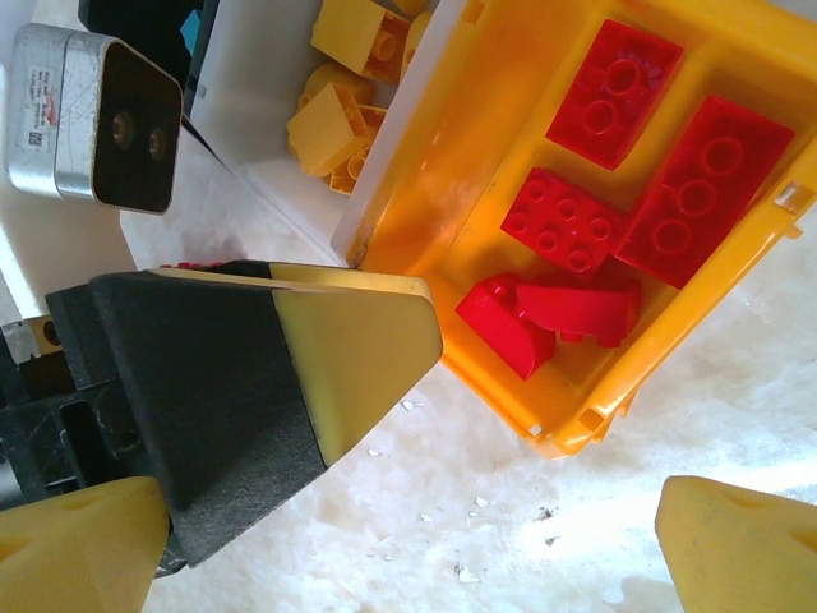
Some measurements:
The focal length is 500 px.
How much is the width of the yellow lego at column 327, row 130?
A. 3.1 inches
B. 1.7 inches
B

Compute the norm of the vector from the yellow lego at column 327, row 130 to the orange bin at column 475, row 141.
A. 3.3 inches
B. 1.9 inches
A

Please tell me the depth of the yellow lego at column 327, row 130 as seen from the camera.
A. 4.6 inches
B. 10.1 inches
B

